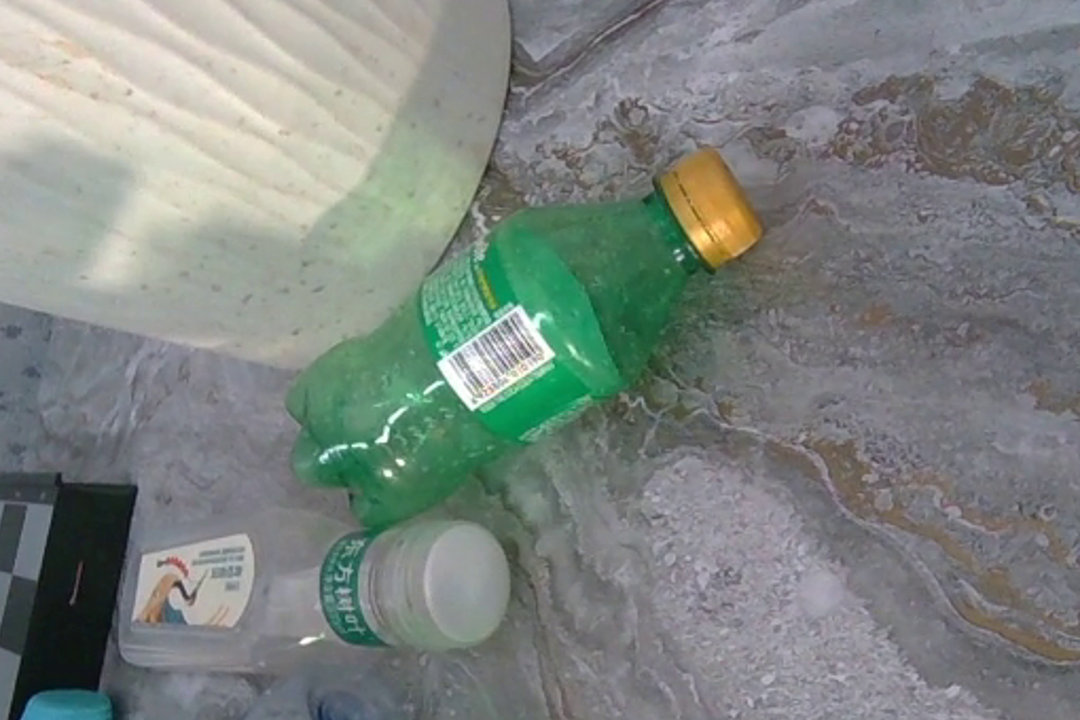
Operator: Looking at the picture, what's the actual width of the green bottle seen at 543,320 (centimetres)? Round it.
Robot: That'd be about 6 centimetres.
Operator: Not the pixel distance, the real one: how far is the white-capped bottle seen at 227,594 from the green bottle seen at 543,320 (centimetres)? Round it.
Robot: ~15 centimetres
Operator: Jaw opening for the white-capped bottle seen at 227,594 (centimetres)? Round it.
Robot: Around 4 centimetres across.
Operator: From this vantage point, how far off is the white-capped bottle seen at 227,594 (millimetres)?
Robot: Close to 278 millimetres.
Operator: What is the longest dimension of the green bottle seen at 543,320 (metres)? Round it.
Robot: 0.16 metres.
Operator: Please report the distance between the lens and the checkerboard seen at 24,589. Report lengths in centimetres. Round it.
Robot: The depth is 44 centimetres.
